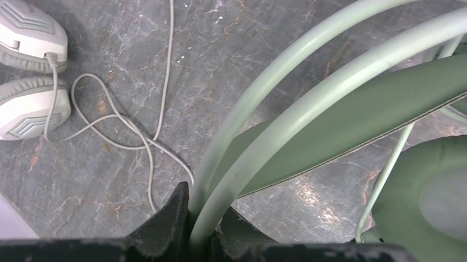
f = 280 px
Swiping the white-grey headphones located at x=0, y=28 away from the gripper: right or left, from the camera's view?
left
If the ear cushion located at x=18, y=60 were pushed directly away from the centre of the photo, which way would it move in the image, left or right?
left
Hit the white-grey headphones from its right side, as seen in the image: would it move toward the picture's middle?
no
